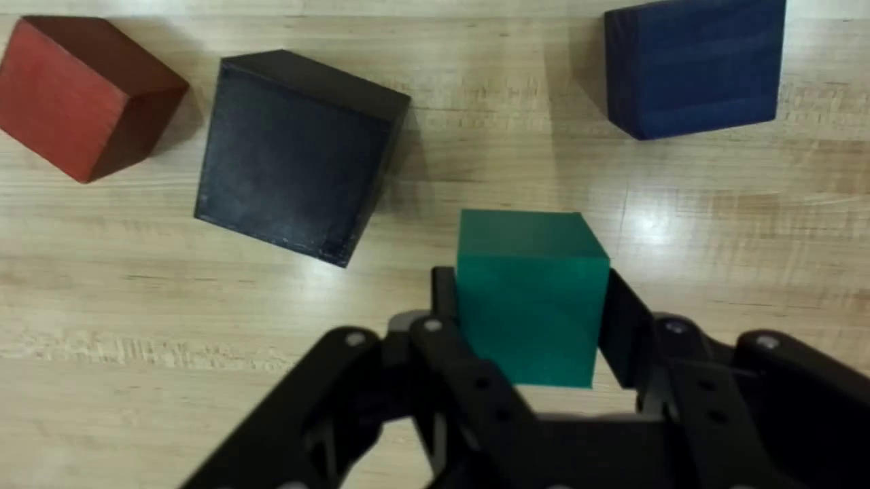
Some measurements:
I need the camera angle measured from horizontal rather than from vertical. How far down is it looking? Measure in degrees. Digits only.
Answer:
66
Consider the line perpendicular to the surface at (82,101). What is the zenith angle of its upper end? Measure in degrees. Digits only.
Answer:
1
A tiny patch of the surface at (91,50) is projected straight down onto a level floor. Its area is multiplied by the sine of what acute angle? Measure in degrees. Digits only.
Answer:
1
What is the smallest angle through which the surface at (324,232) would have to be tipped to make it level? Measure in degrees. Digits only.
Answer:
1
